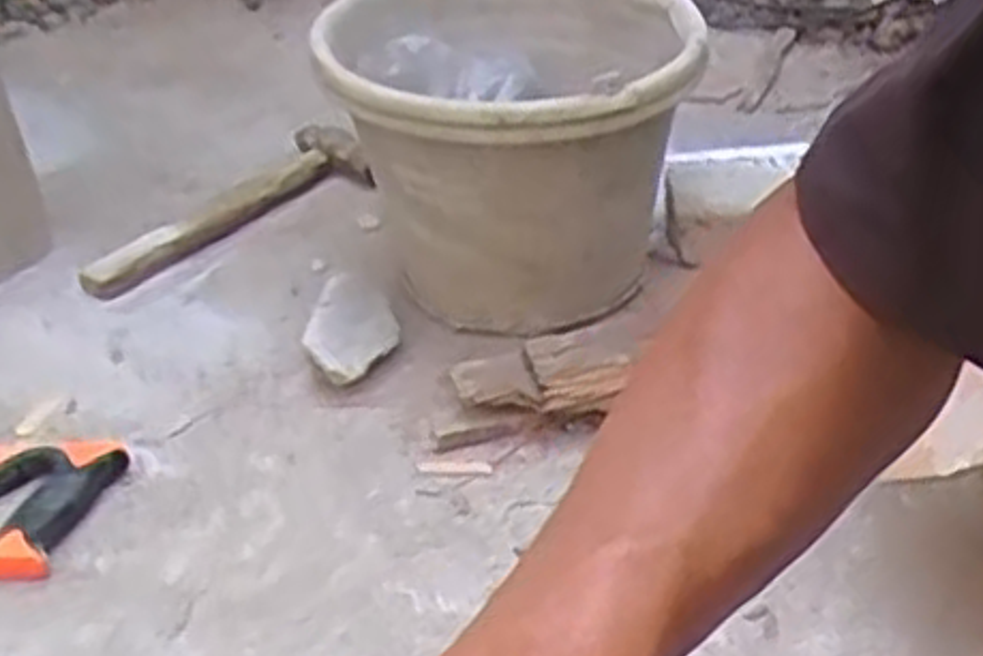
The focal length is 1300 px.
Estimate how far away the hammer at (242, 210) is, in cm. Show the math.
Opposite edges: (79, 274), (361, 150)
Actual size across the line of sight ~ 27.5 cm
Apparent size = sqrt((361 - 79)**2 + (274 - 150)**2) = 308 px
Depth = focal length * actual size / apparent size = 1300 * 27.5 / 308 = 116.1 cm
